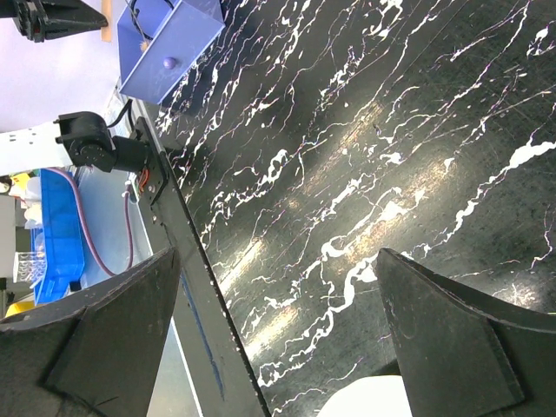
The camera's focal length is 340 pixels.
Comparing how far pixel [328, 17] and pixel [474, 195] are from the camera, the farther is pixel [328, 17].
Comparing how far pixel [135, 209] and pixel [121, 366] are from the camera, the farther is pixel [135, 209].
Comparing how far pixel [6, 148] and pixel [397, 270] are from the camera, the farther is pixel [6, 148].
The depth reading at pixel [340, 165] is 34.7 centimetres.
